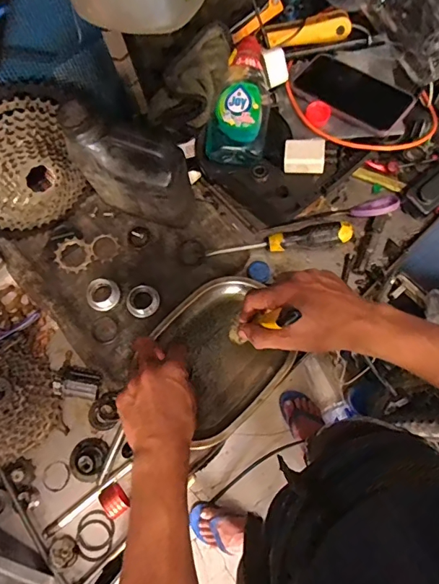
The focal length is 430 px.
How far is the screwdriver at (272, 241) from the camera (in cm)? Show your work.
Edge pixels: (206, 254), (353, 230)
Real size across the view ≈ 20.4 cm
Apparent size = √((353 - 206)² + (254 - 230)²) = 149 px
Depth = focal length × real size / apparent size = 430 × 20.4 / 149 = 58.9 cm
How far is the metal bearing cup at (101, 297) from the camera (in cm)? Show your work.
Edge pixels: (86, 295), (121, 295)
Real size across the view ≈ 4.6 cm
Apparent size = 121 - 86 = 35 px
Depth = focal length × real size / apparent size = 430 × 4.6 / 35 = 56.5 cm
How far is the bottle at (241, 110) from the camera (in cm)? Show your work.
Edge pixels: (251, 36), (230, 166)
Real size across the view ≈ 17.0 cm
Apparent size = √((251 - 230)² + (166 - 36)²) = 132 px
Depth = focal length × real size / apparent size = 430 × 17.0 / 132 = 55.4 cm
